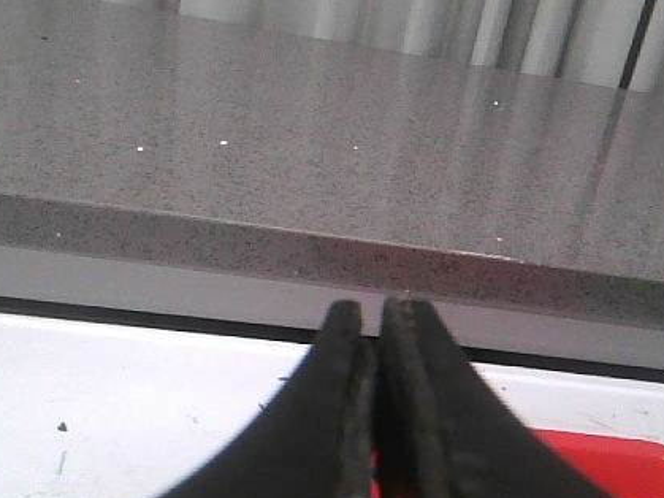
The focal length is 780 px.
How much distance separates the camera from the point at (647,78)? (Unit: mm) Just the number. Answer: 1192
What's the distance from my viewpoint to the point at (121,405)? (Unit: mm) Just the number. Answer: 527
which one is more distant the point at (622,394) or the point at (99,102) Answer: point at (99,102)
